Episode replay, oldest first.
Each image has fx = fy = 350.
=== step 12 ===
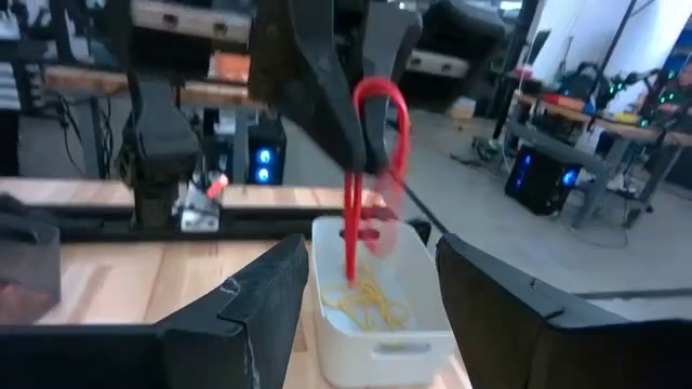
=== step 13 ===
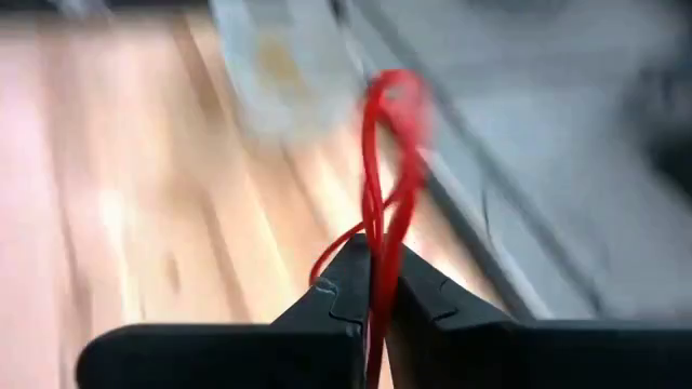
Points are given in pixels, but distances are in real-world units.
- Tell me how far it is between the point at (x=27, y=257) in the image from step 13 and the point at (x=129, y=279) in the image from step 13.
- roughly 80 millimeters
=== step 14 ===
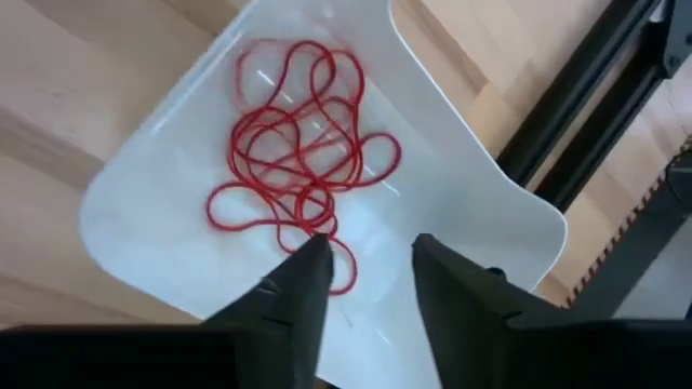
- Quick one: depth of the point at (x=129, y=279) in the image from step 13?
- roughly 289 millimeters
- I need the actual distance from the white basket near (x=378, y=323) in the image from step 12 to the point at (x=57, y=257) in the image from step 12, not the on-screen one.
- roughly 351 millimeters
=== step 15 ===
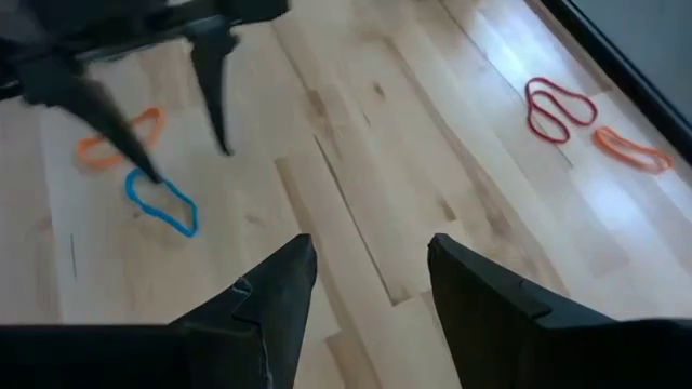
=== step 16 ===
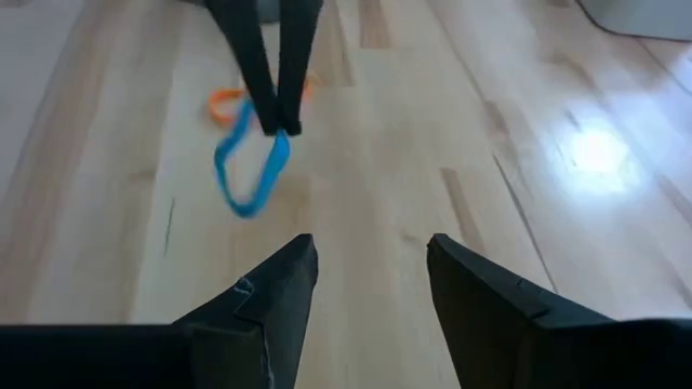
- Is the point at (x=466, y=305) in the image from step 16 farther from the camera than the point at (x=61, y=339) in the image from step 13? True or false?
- false
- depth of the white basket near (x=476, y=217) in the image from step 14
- roughly 217 millimeters
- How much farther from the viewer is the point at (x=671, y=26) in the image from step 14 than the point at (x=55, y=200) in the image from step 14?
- roughly 83 millimeters
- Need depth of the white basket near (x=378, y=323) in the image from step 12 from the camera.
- roughly 418 millimeters
